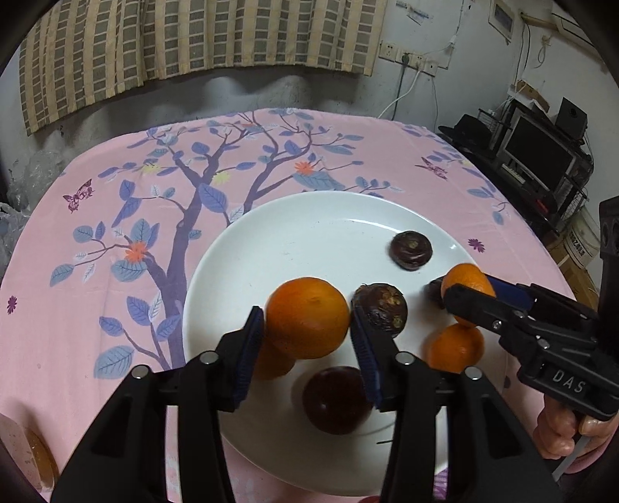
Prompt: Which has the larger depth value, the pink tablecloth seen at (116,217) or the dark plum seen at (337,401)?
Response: the pink tablecloth

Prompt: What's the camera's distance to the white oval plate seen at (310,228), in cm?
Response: approximately 22.4 centimetres

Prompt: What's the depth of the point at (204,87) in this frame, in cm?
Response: approximately 64.4 centimetres

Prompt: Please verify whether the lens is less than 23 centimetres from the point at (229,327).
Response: yes

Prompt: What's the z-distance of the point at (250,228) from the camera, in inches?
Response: approximately 7.8 inches

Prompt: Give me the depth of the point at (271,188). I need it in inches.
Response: approximately 10.6 inches

